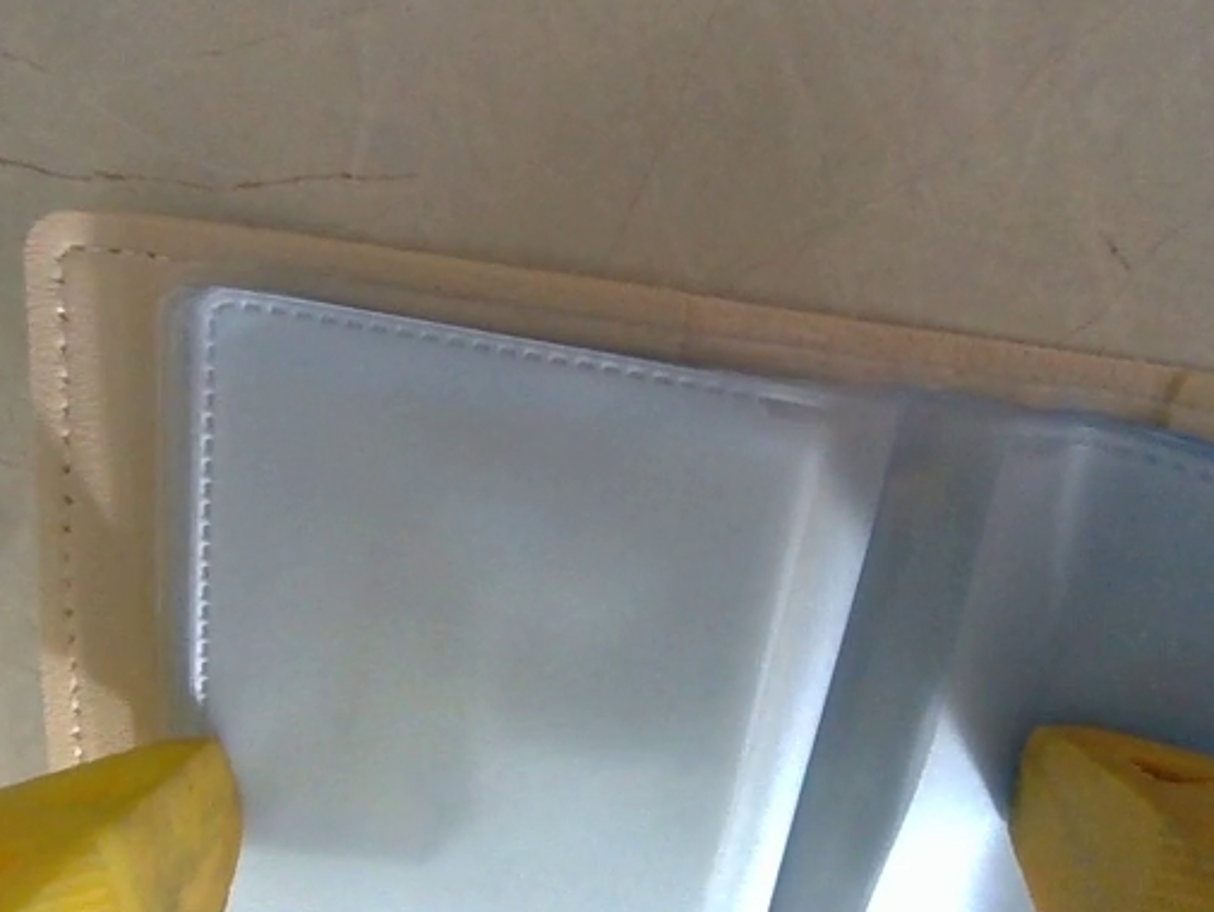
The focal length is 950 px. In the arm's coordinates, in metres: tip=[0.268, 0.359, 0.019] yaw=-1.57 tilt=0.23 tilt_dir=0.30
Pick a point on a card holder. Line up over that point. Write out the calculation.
Card holder: at (502, 572)
Where the gripper would land: (625, 782)
Error right in the picture ≈ -0.011 m
Error up in the picture ≈ 0.022 m
Picture right, in the arm's axes = (cos(yaw), sin(yaw)) = (cos(-1.57), sin(-1.57)) = (0.001, -1.000)
Picture up, in the arm's axes = (-sin(yaw), cos(yaw)) = (1.000, 0.001)
Move = error right × picture right + error up × picture up = -0.011 × (0.001, -1.000) + 0.022 × (1.000, 0.001) = (0.022, 0.011) m
New position = tip + move = (0.268, 0.359) + (0.022, 0.011) = (0.290, 0.370) m
Length of the move = √(0.022² + 0.011²) = 0.025 m
Lined up before moving (within 0.02 m)? 0.025 ≥ 0.02, so no
